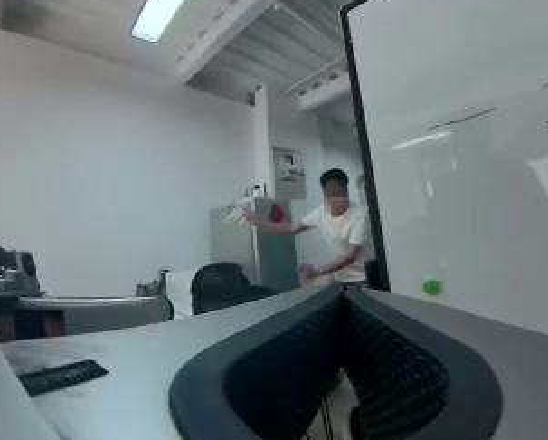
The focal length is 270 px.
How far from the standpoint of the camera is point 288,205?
289.7 centimetres

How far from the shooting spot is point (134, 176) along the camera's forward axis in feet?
8.748

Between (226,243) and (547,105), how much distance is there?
2720 mm

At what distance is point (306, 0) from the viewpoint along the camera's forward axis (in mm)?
1956

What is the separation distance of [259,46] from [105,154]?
1.925 metres

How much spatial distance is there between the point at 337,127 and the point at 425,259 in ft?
14.277

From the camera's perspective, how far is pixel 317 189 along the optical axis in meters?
3.854

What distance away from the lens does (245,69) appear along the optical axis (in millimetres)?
3117

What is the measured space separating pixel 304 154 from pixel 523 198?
3.557 meters

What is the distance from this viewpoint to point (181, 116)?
299.7 centimetres

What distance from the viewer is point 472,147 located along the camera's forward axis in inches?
15.14

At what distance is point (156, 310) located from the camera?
0.241 meters

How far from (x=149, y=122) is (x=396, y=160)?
2896 mm

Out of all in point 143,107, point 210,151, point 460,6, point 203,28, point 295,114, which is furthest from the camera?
point 295,114

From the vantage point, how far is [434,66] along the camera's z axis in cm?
41.8

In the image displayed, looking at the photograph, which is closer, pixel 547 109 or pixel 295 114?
pixel 547 109

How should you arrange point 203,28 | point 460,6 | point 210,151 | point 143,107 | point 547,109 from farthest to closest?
1. point 210,151
2. point 143,107
3. point 203,28
4. point 460,6
5. point 547,109

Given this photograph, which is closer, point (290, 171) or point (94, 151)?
point (94, 151)

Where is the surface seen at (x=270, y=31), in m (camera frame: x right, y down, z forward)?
(-0.126, -1.898, 2.426)

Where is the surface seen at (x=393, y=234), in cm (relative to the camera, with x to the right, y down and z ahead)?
(23.1, 3.6, 51.4)

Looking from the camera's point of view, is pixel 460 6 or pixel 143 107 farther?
pixel 143 107

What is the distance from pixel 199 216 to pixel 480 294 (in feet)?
9.455

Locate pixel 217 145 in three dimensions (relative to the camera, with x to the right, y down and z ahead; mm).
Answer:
(-689, -856, 3256)
